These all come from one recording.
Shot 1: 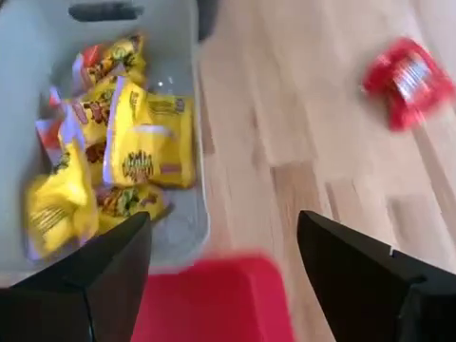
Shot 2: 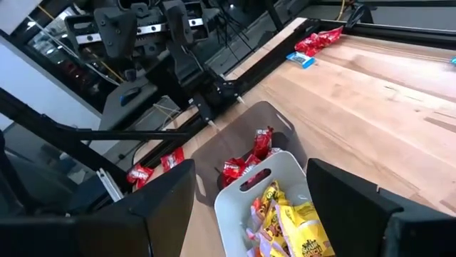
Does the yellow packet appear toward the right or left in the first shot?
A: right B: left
B

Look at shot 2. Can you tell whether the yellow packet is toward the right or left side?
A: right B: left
A

